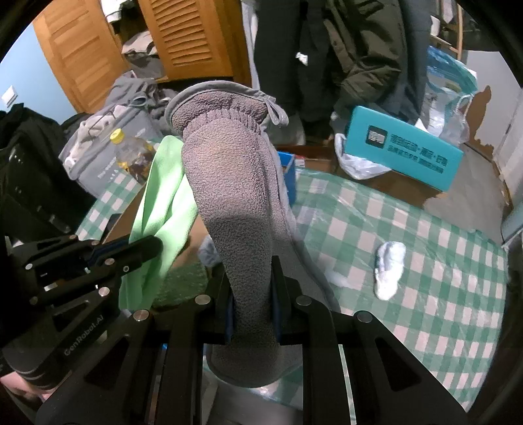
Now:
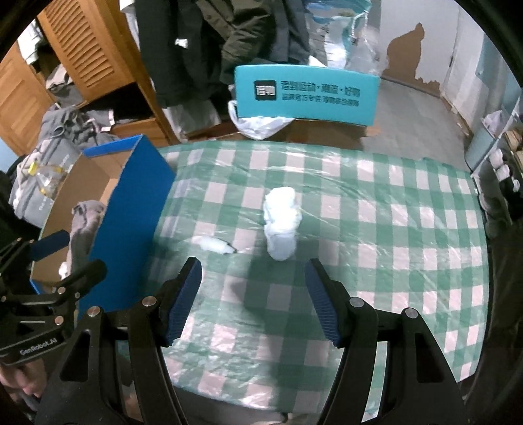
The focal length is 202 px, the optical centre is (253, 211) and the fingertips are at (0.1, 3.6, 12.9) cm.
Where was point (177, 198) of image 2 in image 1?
[301, 224]
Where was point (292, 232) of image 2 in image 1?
[397, 280]
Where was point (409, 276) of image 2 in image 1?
[451, 326]
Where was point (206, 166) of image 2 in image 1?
[330, 200]
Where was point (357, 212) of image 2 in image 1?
[432, 270]
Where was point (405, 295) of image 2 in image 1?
[446, 339]
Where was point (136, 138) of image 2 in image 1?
[289, 156]
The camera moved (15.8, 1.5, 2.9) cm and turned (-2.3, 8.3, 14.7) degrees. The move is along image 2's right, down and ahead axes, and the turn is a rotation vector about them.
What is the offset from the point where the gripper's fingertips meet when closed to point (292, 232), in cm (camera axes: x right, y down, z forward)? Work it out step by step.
Match in image 1: (397, 280)
Lens distortion: too large to triangulate
Depth ≈ 24.6 cm
Right of the camera = (x − centre x) × depth / focal length = (292 − 253) × 24.6 / 202 = 4.7 cm
Down from the camera = (y − centre y) × depth / focal length = (232 − 211) × 24.6 / 202 = 2.6 cm
From the fingertips = (right, down, depth) − fingertips = (4.7, 2.6, 24.6) − (0.1, 3.6, 12.9) = (4.6, -1.0, 11.7) cm
Between the fingers? no
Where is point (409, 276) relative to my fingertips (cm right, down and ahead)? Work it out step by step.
Match in image 1: (451, 326)
Lens distortion: too large to triangulate
Depth ≈ 21.8 cm
Right of the camera ≈ 22.8 cm
Down from the camera ≈ 9.5 cm
From the fingertips = (right, down, depth) − fingertips = (22.8, 9.5, 21.8) − (0.1, 3.6, 12.9) = (22.7, 5.9, 8.9) cm
Between the fingers? no
